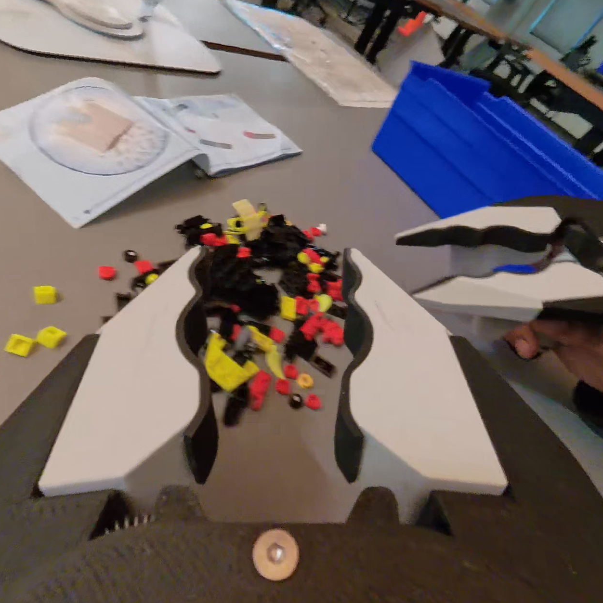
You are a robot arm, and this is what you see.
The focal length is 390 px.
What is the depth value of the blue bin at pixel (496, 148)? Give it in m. 0.38 metres
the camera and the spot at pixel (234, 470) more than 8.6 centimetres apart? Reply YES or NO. YES
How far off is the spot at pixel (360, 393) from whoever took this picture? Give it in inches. 3 inches
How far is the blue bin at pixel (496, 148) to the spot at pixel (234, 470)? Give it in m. 0.37 metres
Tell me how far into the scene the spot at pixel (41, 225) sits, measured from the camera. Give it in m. 0.21 metres
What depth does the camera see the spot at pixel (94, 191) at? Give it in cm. 23 centimetres
